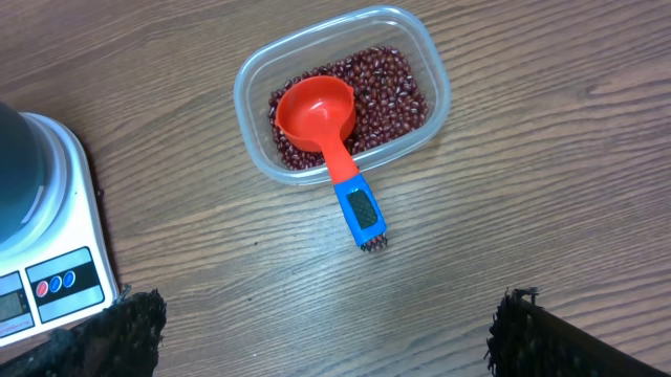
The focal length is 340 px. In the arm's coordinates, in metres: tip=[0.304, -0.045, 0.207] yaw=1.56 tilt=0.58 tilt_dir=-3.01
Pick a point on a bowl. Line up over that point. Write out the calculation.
Bowl: pixel (379, 25)
Where the gripper would land: (356, 260)
Offset right in the picture ≈ 0.021 m
Offset up in the picture ≈ 0.190 m
Picture right, in the arm's axes = (cos(yaw), sin(yaw)) = (cos(1.56), sin(1.56)) = (0.011, 1.000)
Picture up, in the arm's axes = (-sin(yaw), cos(yaw)) = (-1.000, 0.011)
Move = offset right × picture right + offset up × picture up = 0.021 × (0.011, 1.000) + 0.190 × (-1.000, 0.011) = (-0.190, 0.023) m
Target = tip + move = (0.304, -0.045) + (-0.190, 0.023) = (0.114, -0.022) m
Distance to move = √((-0.190)² + 0.023²) = 0.191 m
Lined up before the move (within 0.02 m)? 0.191 ≥ 0.02, so no
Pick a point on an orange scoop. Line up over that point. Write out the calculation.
Orange scoop: pixel (316, 119)
Where the gripper would land: (356, 260)
Offset right in the picture ≈ -0.034 m
Offset up in the picture ≈ 0.123 m
Picture right, in the arm's axes = (cos(yaw), sin(yaw)) = (cos(1.56), sin(1.56)) = (0.011, 1.000)
Picture up, in the arm's axes = (-sin(yaw), cos(yaw)) = (-1.000, 0.011)
Move = offset right × picture right + offset up × picture up = -0.034 × (0.011, 1.000) + 0.123 × (-1.000, 0.011) = (-0.123, -0.033) m
Target = tip + move = (0.304, -0.045) + (-0.123, -0.033) = (0.181, -0.078) m
Distance to move = √((-0.123)² + (-0.033)²) = 0.127 m
Lined up before the move (within 0.02 m)? 0.127 ≥ 0.02, so no
